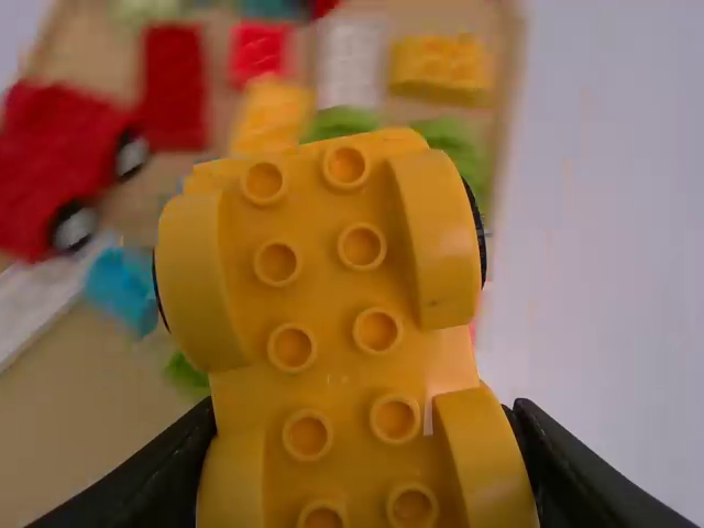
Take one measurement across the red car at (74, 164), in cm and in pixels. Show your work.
True size ≈ 7.7 cm
Opposite edges: (74, 89), (74, 250)
Apparent size = 250 − 89 = 161 px
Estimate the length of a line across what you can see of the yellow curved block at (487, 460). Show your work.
True size ≈ 1.1 cm
Opposite edges: (454, 472), (518, 450)
Apparent size = √((518 − 454)² + (472 − 450)²) = 68 px
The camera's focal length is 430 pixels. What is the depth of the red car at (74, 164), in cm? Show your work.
Depth = focal length × true size ÷ apparent size = 430 × 7.7 ÷ 161 = 20.6 cm
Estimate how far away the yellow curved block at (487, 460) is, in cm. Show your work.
Depth = focal length × true size ÷ apparent size = 430 × 1.1 ÷ 68 = 7.0 cm
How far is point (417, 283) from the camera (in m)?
0.075
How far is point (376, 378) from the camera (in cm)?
8.0
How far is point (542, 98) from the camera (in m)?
0.263
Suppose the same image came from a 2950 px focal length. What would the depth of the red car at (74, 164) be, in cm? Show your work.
Depth = focal length × true size ÷ apparent size = 2950 × 7.7 ÷ 161 = 141.1 cm
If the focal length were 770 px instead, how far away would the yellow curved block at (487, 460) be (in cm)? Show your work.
Depth = focal length × true size ÷ apparent size = 770 × 1.1 ÷ 68 = 12.5 cm
